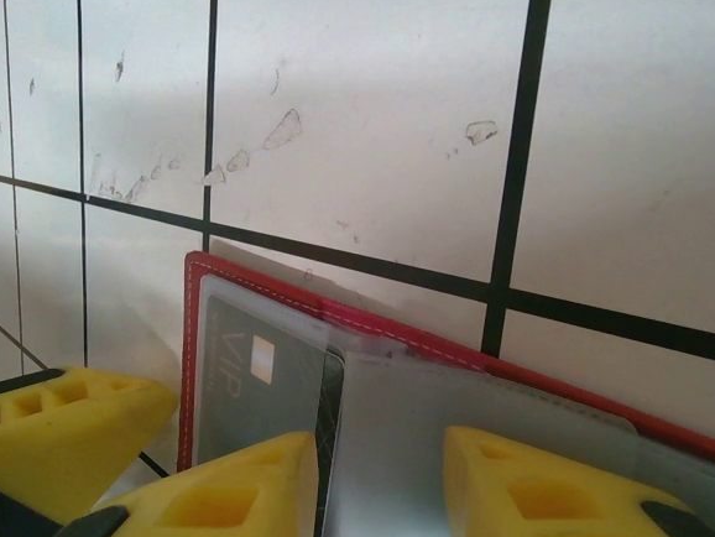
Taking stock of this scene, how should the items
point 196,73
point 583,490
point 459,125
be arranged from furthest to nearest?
point 196,73
point 459,125
point 583,490

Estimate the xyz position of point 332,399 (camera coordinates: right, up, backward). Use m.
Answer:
(-0.006, -0.030, -0.110)

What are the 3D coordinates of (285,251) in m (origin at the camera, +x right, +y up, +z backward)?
(-0.019, 0.004, -0.132)

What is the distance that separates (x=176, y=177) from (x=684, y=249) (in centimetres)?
14.7

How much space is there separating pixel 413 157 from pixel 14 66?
10.62 inches

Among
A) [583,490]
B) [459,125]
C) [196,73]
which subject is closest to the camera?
[583,490]

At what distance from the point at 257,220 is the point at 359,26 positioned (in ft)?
0.189

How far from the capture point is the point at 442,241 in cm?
9.9

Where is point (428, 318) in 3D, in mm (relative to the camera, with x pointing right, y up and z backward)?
(15, -11, -103)

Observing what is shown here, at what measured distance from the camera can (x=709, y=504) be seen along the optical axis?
0.068m

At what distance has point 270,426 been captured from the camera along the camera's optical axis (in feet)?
0.413

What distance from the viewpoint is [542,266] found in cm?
8.6

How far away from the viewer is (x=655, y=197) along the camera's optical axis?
7.4 centimetres

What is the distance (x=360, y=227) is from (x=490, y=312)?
3.7 centimetres

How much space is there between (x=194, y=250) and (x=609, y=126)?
127 mm

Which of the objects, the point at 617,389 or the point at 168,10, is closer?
the point at 617,389

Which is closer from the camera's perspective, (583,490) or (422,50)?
(583,490)

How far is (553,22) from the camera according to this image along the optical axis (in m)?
0.082

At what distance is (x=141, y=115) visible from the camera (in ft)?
0.583

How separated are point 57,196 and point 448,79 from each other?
21.9cm

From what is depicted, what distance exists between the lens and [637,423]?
0.250 feet

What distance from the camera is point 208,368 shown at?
0.472 feet

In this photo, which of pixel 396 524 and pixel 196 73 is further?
pixel 196 73
